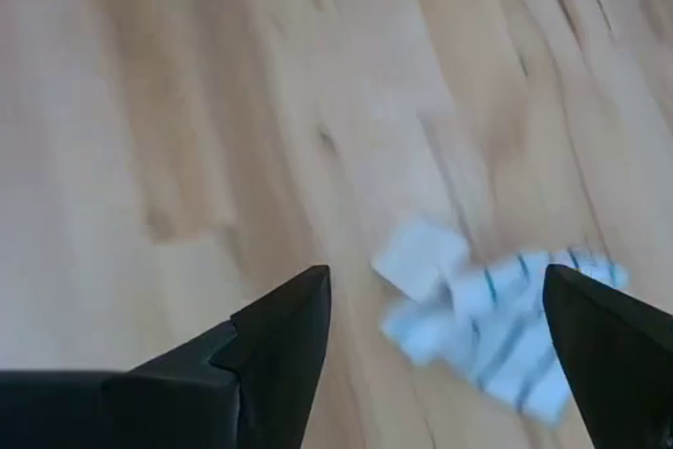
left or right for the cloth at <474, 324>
right

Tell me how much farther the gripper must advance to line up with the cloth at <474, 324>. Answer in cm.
9.2

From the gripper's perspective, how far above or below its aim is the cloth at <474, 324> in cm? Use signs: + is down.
7.8

